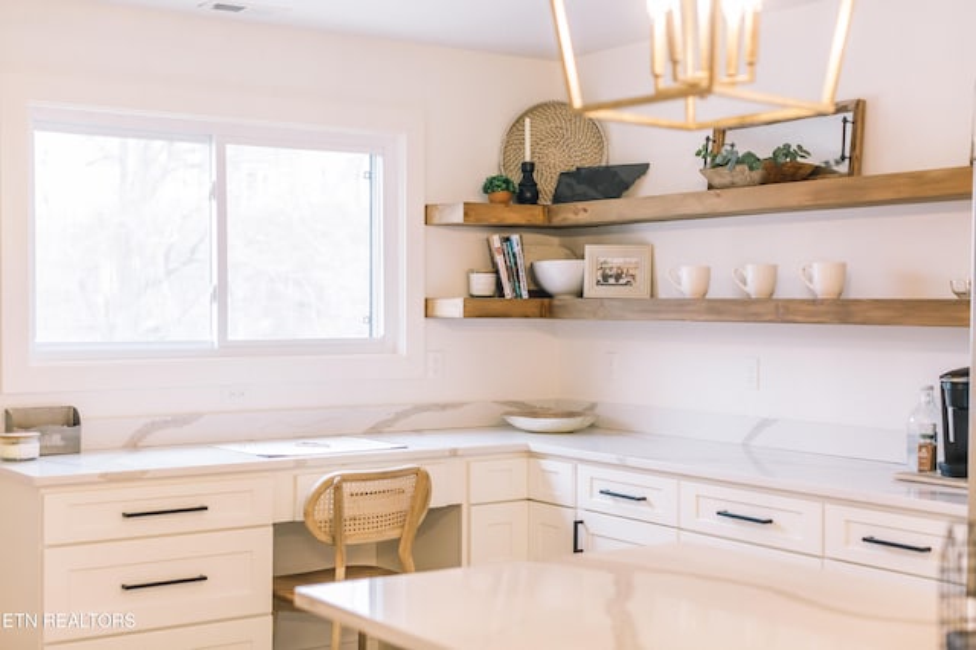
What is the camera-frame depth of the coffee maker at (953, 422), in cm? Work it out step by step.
Edge pixels: (954, 368), (953, 478)
Physical size parallel to the image plane ≈ 30.2 cm
Size in pixels = √((954 − 953)² + (478 − 368)²) = 110 px
Focal length ≈ 1270 px
Depth = focal length × physical size ÷ size in pixels = 1270 × 30.2 ÷ 110 = 348.7 cm
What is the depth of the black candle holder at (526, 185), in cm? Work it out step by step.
Edge pixels: (527, 160), (527, 204)
Physical size parallel to the image plane ≈ 17.1 cm
Size in pixels = 204 − 160 = 44 px
Depth = focal length × physical size ÷ size in pixels = 1270 × 17.1 ÷ 44 = 493.6 cm
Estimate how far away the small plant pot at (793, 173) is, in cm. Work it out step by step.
Edge pixels: (762, 172), (815, 172)
Physical size parallel to the image plane ≈ 16.9 cm
Size in pixels = 815 − 762 = 53 px
Depth = focal length × physical size ÷ size in pixels = 1270 × 16.9 ÷ 53 = 405.0 cm
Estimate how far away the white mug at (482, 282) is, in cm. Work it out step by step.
Edge pixels: (467, 283), (498, 283)
Physical size parallel to the image plane ≈ 11.8 cm
Size in pixels = 498 − 467 = 31 px
Depth = focal length × physical size ÷ size in pixels = 1270 × 11.8 ÷ 31 = 483.4 cm
